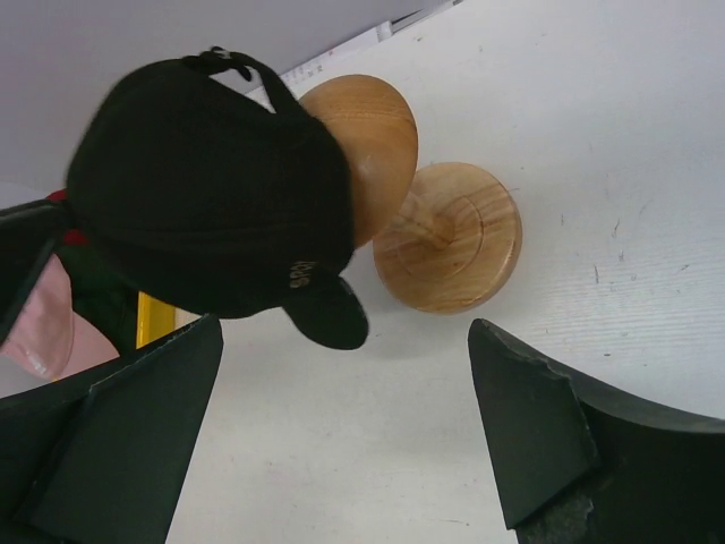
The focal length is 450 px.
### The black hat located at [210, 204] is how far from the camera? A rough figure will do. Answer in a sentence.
Relative to the camera, the black hat located at [210, 204] sits at a depth of 8 in.

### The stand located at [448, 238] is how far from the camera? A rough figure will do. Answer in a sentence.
Relative to the camera, the stand located at [448, 238] sits at a depth of 17 in.

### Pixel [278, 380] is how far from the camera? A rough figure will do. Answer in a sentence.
Relative to the camera, pixel [278, 380] sits at a depth of 22 in.

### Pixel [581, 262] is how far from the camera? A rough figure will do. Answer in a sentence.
Relative to the camera, pixel [581, 262] sits at a depth of 16 in.

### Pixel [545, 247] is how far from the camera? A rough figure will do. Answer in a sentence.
Relative to the camera, pixel [545, 247] sits at a depth of 16 in.

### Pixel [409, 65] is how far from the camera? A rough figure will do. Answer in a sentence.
Relative to the camera, pixel [409, 65] sits at a depth of 20 in.

